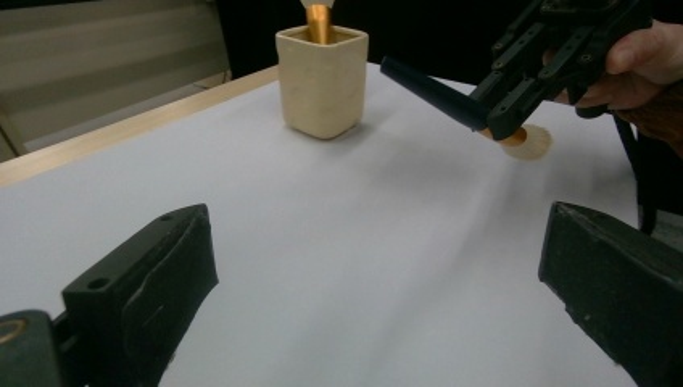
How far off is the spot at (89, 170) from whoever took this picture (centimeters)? 34.9 cm
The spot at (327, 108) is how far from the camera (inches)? 15.0 in
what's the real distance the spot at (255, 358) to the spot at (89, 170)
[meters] 0.278 m
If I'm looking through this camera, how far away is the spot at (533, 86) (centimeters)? 22.4 cm
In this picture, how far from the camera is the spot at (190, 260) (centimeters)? 8.1 cm
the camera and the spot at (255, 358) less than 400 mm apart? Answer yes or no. yes
